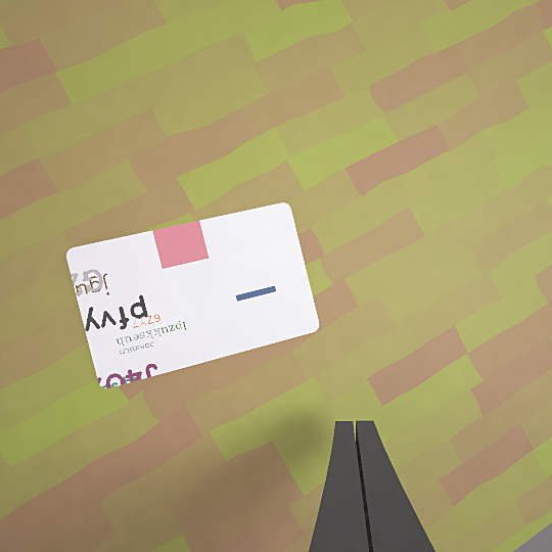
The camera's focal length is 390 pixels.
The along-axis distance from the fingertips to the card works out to 1 in.
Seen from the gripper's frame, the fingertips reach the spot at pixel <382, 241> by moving 1 in to the right, 2 in up and 2 in forward.
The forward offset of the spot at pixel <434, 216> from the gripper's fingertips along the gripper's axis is 2 in.
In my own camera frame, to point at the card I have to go up.
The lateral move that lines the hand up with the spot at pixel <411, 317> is 1 in to the right.
